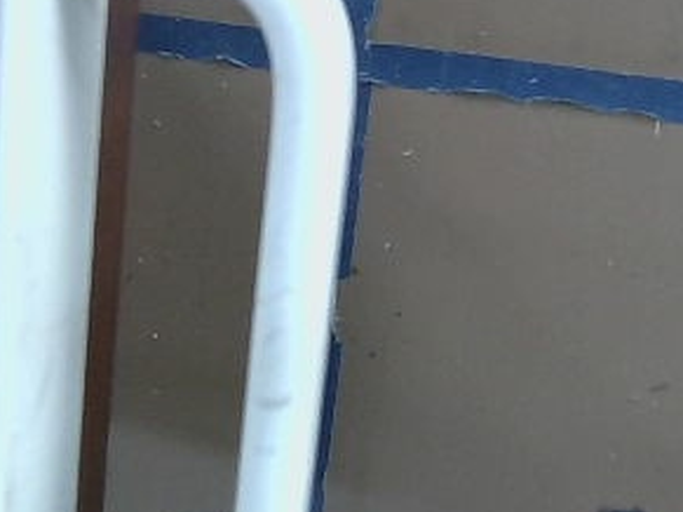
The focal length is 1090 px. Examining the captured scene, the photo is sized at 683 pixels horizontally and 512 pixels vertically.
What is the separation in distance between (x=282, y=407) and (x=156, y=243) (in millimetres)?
160

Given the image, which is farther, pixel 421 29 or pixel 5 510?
pixel 421 29

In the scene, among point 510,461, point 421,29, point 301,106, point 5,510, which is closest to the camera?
point 301,106

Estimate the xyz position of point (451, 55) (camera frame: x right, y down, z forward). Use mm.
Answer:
(25, -46, 247)

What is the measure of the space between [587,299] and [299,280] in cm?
15.6

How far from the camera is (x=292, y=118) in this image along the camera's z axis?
0.353 feet

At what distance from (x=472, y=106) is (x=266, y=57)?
0.164 feet

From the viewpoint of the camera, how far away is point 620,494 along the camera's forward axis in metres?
0.266

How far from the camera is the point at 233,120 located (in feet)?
0.852

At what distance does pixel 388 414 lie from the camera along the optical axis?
0.890 feet

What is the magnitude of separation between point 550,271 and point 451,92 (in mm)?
48

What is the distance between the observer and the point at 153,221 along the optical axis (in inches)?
10.60

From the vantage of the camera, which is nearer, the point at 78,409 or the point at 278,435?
the point at 278,435

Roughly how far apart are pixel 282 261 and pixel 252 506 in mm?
28

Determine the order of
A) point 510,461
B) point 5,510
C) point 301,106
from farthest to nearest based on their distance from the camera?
point 510,461, point 5,510, point 301,106

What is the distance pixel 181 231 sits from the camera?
269mm

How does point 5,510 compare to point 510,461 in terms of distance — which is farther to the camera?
point 510,461

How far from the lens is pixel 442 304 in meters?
0.262

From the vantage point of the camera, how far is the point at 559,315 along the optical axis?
0.258 meters

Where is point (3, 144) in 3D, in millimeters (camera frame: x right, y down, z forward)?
(-38, -12, 120)

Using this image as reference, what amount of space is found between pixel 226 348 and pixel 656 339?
10.3 cm

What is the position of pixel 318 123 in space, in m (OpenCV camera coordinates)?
(-0.002, -0.013, 0.108)

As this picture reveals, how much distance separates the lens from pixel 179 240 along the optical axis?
27.0 cm
